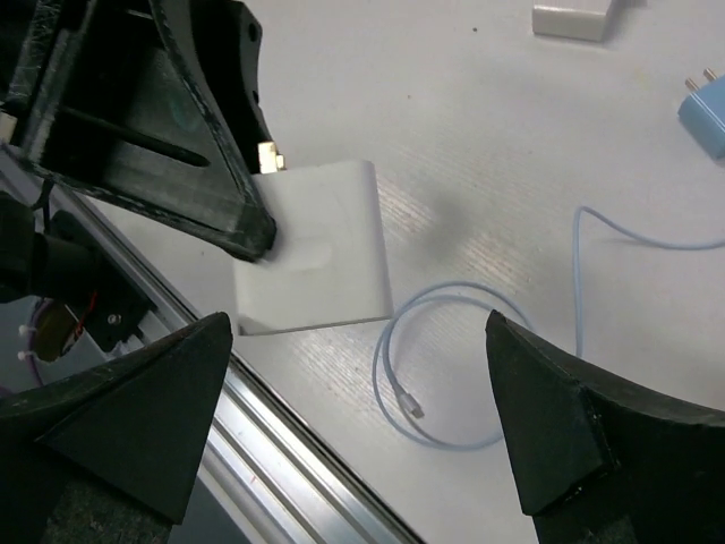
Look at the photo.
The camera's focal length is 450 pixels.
Question: Which direction on screen, down or up, brings the white charger block at pixel (323, 272) to the light-blue plug?
Answer: up

Question: Along the horizontal axis, is the light-blue plug to the left of the gripper? Return a boolean.
Answer: false

Question: The white charger block at pixel (323, 272) stays put; if you carried the light-blue plug there, would you move it right or left across the image?
Answer: left

Question: If the robot picked up the white charger block at pixel (323, 272) and carried it to the light-blue plug, would that object end up farther from the camera or closer to it than where it started?
Answer: farther

